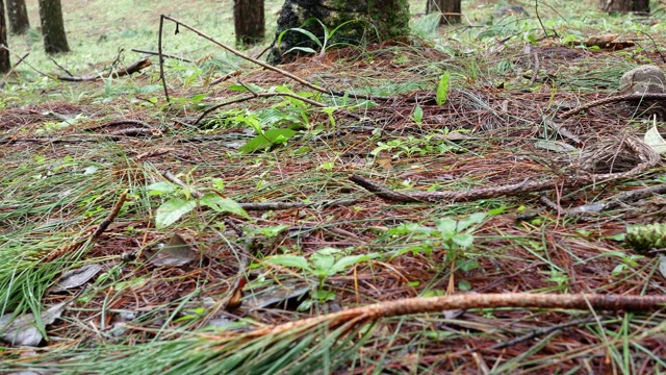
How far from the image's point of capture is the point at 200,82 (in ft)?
12.4

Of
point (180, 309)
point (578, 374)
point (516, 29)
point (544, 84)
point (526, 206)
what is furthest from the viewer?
point (516, 29)

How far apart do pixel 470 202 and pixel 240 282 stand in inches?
28.5

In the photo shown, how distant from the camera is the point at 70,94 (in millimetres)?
4121

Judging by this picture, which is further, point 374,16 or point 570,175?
point 374,16

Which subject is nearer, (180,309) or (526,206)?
(180,309)

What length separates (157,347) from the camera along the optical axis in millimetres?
1041

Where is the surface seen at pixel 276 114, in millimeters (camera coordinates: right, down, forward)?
(-258, -334, 2451)

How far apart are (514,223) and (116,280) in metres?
1.05

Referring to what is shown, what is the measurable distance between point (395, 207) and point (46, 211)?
118 centimetres

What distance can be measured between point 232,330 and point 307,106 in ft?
5.49

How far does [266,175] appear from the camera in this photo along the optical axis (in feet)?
6.35

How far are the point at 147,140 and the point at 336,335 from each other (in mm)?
1836

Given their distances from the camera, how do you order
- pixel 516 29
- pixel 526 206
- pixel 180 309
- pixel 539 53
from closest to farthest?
pixel 180 309, pixel 526 206, pixel 539 53, pixel 516 29

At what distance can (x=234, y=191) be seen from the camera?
5.96 feet

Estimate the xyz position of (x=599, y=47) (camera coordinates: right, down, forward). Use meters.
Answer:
(1.78, -0.93, 3.58)

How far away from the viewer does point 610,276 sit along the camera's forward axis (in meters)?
1.17

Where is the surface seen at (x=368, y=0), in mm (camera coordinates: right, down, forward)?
(242, -1260, 3629)

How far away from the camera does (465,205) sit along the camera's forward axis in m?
1.54

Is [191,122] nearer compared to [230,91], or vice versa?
[191,122]

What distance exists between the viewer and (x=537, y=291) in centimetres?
112

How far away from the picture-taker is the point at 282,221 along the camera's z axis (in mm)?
1563

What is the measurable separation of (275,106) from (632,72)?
5.35ft
